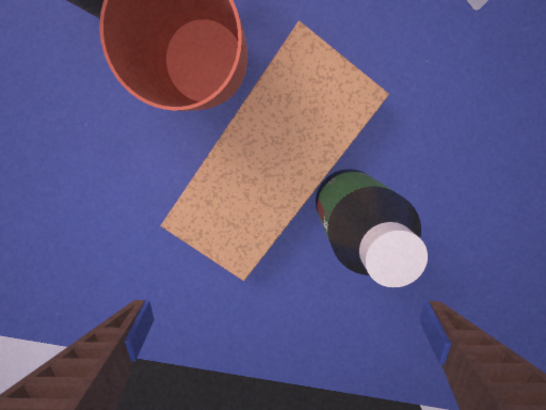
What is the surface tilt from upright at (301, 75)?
90 deg.

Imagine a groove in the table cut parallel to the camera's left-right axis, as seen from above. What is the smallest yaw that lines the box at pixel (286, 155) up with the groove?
54 deg.

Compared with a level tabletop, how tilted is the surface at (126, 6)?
89 deg.

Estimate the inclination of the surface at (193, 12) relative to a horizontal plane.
82 deg.

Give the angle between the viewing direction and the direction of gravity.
15 deg.

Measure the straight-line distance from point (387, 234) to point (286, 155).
108 mm.

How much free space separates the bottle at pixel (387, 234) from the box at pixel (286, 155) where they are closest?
6 mm.

